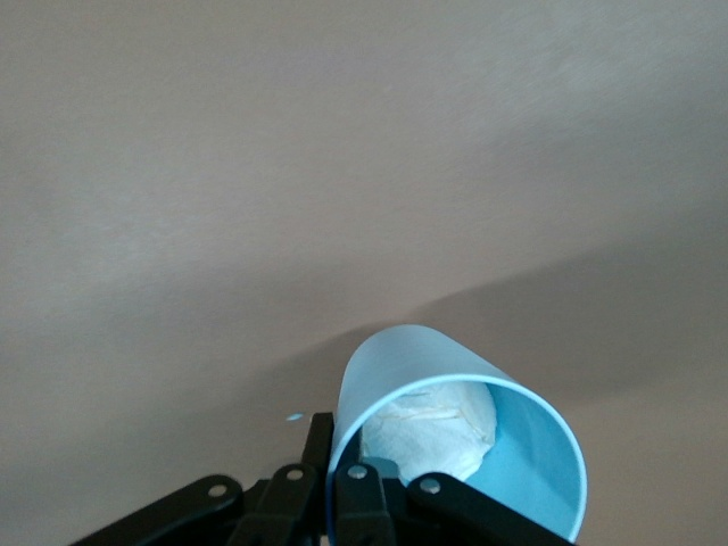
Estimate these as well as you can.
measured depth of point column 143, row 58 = 8in
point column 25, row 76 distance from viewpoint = 8in
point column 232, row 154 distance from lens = 8in
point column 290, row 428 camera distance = 9in
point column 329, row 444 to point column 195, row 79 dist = 7in
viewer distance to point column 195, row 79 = 8in
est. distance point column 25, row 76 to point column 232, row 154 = 4in
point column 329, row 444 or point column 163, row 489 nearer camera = point column 329, row 444
